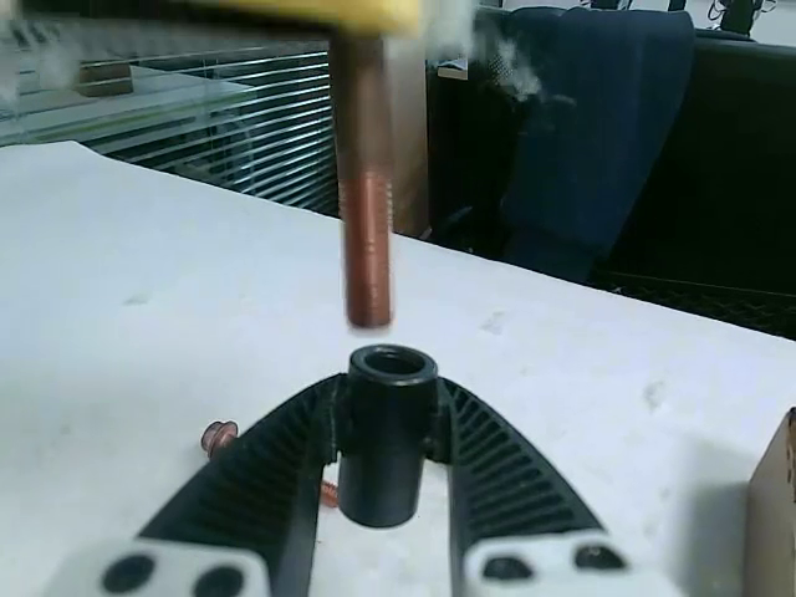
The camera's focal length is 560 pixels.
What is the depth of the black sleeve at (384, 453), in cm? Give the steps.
Actual size ≈ 4.3 cm
Edge pixels: (376, 528), (396, 346)
Size in the image = √((396 − 376)² + (528 − 346)²) = 183 px
Distance from the camera = focal length × actual size ÷ size in the image = 560 × 4.3 ÷ 183 = 13.2 cm
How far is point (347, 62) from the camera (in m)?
0.09
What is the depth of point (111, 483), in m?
0.25
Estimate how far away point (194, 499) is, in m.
0.09
